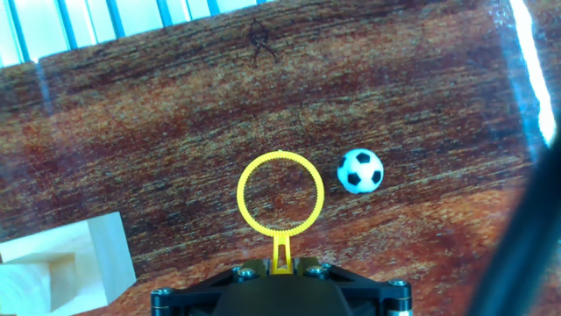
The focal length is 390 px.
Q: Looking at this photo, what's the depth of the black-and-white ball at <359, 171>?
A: 294 millimetres.
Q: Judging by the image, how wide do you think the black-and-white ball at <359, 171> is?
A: 34 millimetres.
